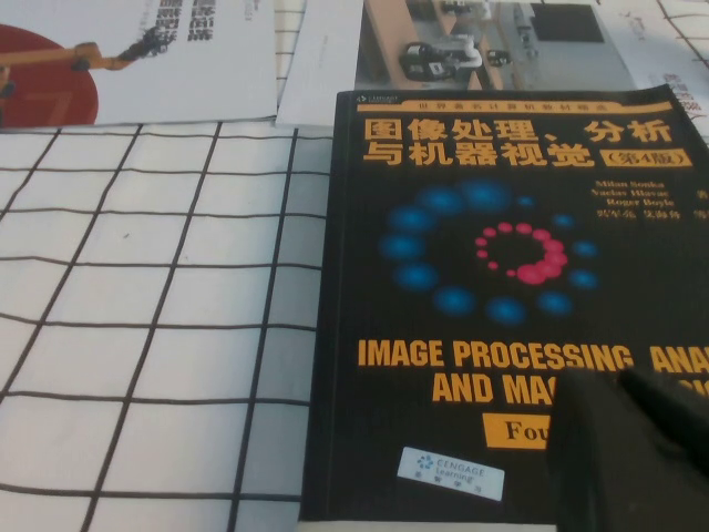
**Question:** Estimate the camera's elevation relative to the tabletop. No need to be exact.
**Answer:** 22 centimeters

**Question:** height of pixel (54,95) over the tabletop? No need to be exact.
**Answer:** 0 centimeters

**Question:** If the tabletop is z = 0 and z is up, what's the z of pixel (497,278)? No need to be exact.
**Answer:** 3 centimeters

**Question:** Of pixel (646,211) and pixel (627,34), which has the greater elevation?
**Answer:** pixel (646,211)

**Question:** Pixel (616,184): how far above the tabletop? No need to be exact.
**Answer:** 3 centimeters

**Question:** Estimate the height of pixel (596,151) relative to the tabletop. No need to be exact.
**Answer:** 3 centimeters

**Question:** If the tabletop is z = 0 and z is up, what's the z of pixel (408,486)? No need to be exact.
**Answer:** 3 centimeters

